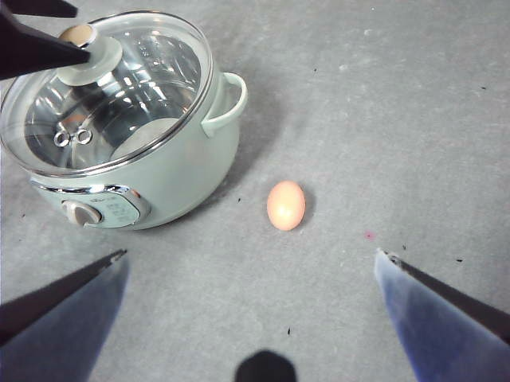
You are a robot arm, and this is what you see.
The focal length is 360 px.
- Imagine someone sliding the egg over to the lid. Right or left, in the image?
= left
- Measured from the camera's view, what's the offset of the knob near column 80, row 214 from the egg near column 285, row 199 in left/right, up/down and forward/back? [inches] Round it. Count right and up and forward as positive.
= [-8, -1, -1]
- For a robot that picked up the pot near column 124, row 137, which way would it carry it to reach the egg, left or right in the frame?
= right
- Relative to the photo, should the pot near column 124, row 137 be pushed down or up so it arrives at the egg?
= down
- To place the lid at the knob, would a person move it down or up in the picture?
= down
